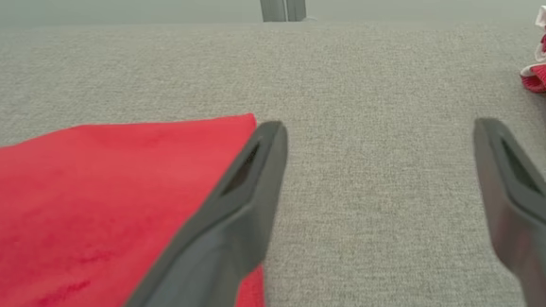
Estimate how far the spot at 39,275 lies from the spot at 343,270 in the physical scene. Report lengths in cm. It's about 12.7cm.
For this image, is the camera closer to the spot at 451,175 or not, when compared with the spot at 181,207? Answer yes or no. No
Is the spot at 39,275 nearer the camera than the spot at 494,168, or is it the reverse? Going with the spot at 494,168.
Tell me how far into the scene the spot at 527,219 sits, measured from the camera. Report lengths in cm. The spot at 527,219 sits about 7.6cm away.
